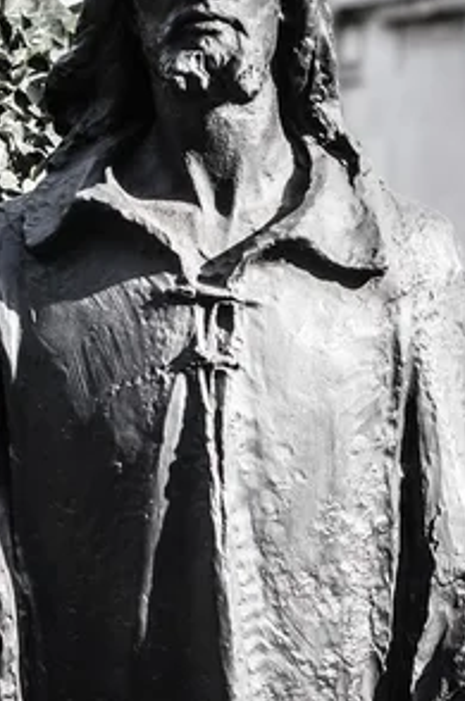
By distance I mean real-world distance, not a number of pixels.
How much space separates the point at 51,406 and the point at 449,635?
693mm

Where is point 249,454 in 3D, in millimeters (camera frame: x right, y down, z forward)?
(25, 155, 4409)

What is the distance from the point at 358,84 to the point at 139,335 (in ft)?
62.3

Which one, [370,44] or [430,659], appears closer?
[430,659]

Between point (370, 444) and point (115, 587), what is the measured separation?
0.45 meters

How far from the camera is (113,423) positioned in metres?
4.41

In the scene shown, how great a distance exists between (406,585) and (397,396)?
0.29 metres

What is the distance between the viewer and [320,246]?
14.7 feet

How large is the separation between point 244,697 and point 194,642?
0.11 m

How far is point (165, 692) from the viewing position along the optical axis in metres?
4.33

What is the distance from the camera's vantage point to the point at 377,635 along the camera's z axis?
4465 millimetres

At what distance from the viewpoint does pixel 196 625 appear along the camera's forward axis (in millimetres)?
4333

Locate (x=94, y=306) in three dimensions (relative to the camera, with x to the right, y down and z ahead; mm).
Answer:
(-210, -67, 4472)

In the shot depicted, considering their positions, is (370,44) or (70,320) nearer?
(70,320)

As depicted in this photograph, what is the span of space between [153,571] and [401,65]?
18806mm

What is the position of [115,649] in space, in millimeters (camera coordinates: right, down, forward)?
(-173, 444, 4362)

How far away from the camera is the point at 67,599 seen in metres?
4.41

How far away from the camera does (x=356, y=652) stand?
4437 mm

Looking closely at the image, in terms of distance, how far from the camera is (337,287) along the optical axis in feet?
14.8

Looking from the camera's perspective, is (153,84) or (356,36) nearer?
(153,84)

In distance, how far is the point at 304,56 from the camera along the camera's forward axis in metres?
4.62
